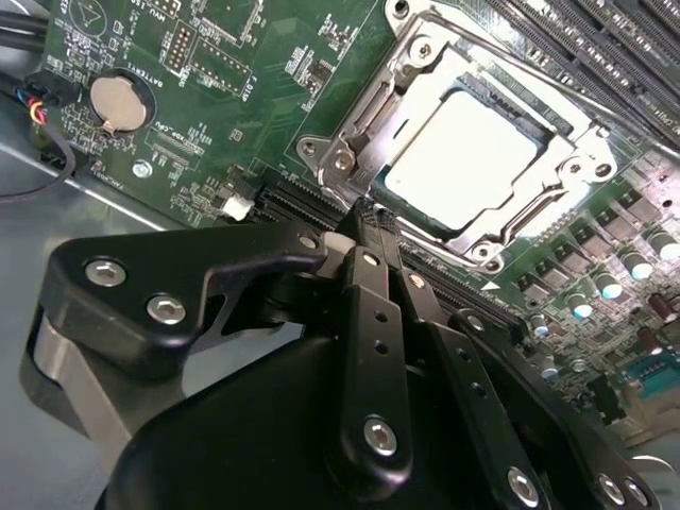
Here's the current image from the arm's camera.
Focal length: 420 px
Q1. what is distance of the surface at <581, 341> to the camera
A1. 20.8 cm

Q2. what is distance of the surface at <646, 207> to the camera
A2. 15.5 cm

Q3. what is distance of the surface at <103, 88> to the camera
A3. 14.7 cm

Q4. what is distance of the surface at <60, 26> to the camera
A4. 14.1 cm

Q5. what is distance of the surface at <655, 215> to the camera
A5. 15.7 cm

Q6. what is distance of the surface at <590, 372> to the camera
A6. 22.1 cm

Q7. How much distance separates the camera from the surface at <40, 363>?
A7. 7.4 cm

